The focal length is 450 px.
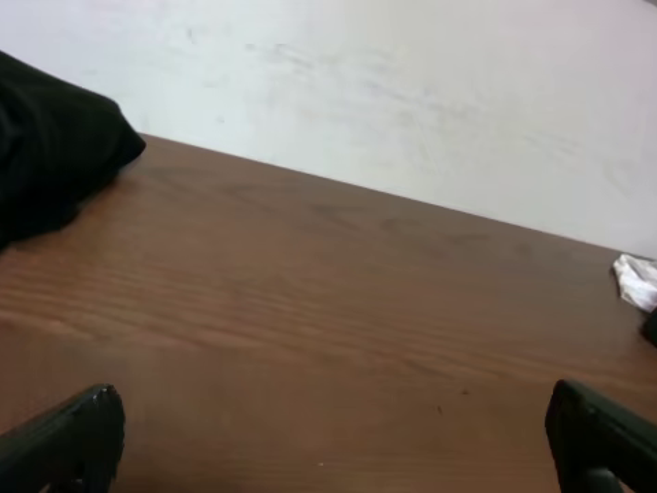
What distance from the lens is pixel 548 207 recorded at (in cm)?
77.3

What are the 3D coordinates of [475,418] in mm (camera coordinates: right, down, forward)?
(117, 137, 352)

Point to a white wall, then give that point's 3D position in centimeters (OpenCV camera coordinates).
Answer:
(434, 95), at (14.8, -21.1, 62.1)

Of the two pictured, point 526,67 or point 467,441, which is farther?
point 526,67

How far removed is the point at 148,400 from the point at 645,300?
2.260 ft

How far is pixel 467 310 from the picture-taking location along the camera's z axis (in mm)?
484

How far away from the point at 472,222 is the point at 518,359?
30.5 centimetres

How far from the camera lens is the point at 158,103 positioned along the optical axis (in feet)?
1.807

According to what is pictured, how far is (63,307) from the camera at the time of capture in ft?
1.001

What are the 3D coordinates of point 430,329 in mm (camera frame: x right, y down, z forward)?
(99, 80, 432)

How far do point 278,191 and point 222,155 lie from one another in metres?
0.099

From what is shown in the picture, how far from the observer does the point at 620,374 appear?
48.3 centimetres

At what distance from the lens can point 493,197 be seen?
73.7 centimetres

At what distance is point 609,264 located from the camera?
0.762 metres

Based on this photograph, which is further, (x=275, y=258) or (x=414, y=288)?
(x=414, y=288)

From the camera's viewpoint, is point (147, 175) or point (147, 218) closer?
point (147, 218)

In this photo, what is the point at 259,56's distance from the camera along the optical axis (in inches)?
21.53

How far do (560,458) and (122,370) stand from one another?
264 millimetres
